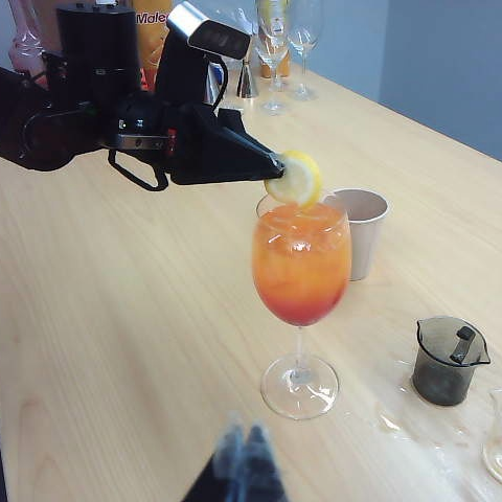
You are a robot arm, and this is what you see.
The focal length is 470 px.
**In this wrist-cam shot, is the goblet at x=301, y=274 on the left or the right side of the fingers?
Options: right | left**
right

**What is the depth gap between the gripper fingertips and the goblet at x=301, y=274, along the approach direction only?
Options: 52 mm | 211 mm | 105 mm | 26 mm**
211 mm

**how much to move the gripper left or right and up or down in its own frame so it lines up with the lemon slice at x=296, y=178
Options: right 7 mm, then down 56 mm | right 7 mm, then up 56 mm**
right 7 mm, then down 56 mm

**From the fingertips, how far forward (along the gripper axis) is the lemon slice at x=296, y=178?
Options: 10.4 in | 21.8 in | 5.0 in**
10.4 in

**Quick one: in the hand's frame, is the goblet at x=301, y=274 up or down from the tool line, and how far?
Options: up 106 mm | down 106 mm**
down 106 mm

